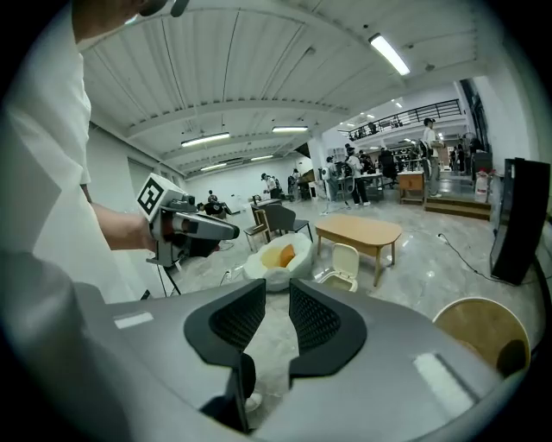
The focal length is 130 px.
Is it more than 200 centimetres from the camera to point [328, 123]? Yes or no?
yes
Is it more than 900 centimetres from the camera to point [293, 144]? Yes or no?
no
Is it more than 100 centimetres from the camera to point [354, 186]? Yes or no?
yes
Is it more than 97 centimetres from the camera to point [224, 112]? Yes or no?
yes
